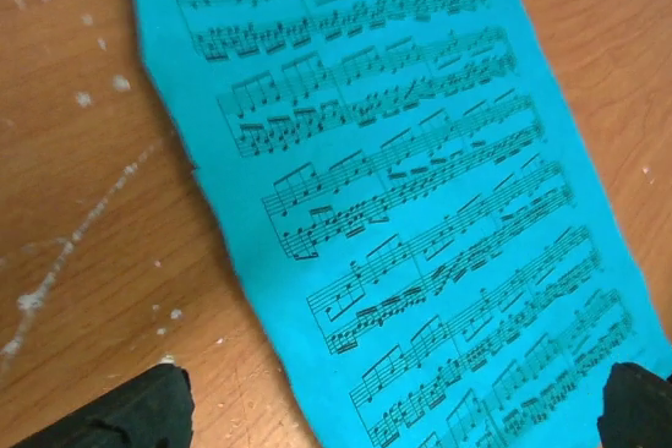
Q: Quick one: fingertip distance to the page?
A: About 0.117m.
